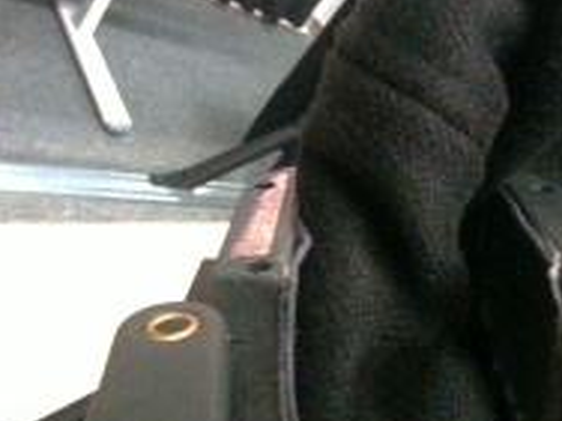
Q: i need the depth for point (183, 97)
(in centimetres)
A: Point (183, 97) sits about 194.9 centimetres away.
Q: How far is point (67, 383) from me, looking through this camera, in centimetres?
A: Its depth is about 40.1 centimetres.
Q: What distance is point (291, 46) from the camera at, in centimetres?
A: I'd say 275.6 centimetres.
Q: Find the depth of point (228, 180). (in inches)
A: The camera is 69.1 inches from point (228, 180).
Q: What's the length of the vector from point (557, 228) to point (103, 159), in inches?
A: Around 59.8 inches.
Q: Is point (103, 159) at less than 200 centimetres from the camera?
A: yes
